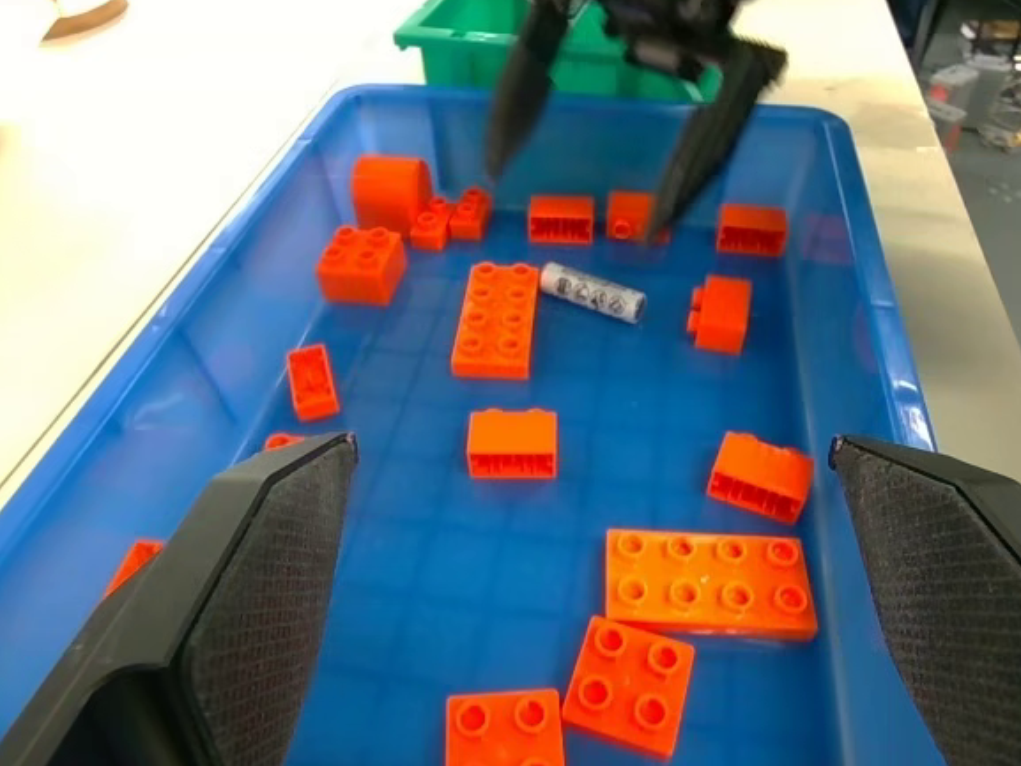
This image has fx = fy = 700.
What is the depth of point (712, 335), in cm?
27.9
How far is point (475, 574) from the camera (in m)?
0.221
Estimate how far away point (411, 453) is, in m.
0.254
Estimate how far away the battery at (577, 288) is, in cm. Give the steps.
Physical span: about 4.7 cm
Endpoints: (541, 276), (643, 310)
Span in pixels = sqrt((643 - 541)^2 + (310 - 276)^2) = 108 px
Distance from the camera = focal length * physical span / span in pixels = 700 * 4.7 / 108 = 30.5 cm
